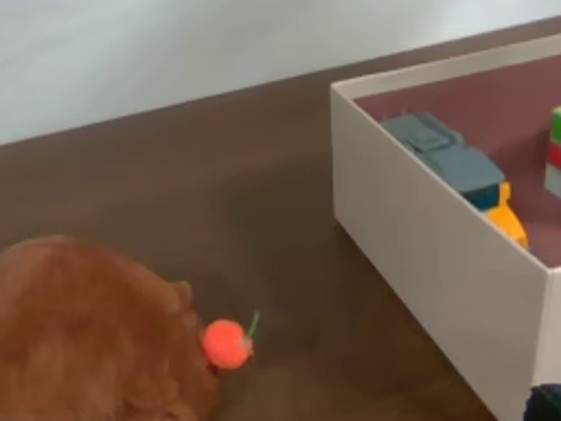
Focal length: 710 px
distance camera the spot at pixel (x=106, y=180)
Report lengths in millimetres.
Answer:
Roughly 521 mm from the viewpoint.
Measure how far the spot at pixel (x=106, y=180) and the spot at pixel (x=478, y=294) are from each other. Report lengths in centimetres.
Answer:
The distance is about 30.7 cm.
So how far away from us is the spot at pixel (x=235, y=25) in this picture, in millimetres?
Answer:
I'd say 621 mm.
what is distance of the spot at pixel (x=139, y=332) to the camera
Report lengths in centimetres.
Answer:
I'd say 28.5 cm.
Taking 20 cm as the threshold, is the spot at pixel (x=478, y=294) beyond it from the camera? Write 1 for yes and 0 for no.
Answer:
1
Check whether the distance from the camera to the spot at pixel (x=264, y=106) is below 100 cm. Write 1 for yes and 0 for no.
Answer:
1
